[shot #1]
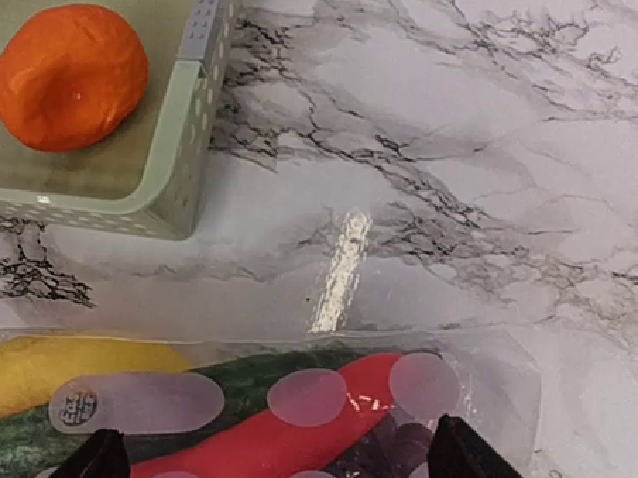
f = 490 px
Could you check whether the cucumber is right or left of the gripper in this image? left
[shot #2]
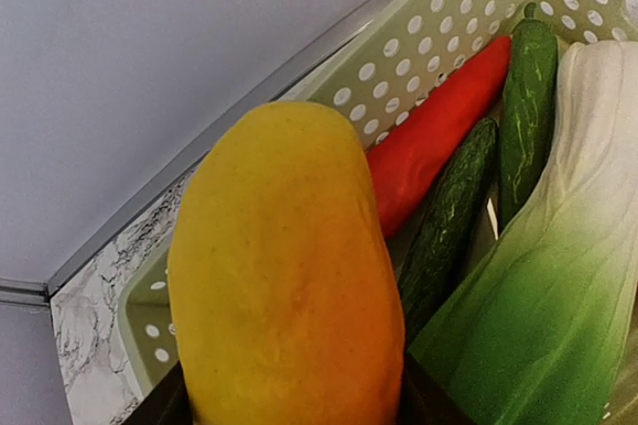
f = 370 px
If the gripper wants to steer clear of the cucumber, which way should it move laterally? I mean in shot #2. left
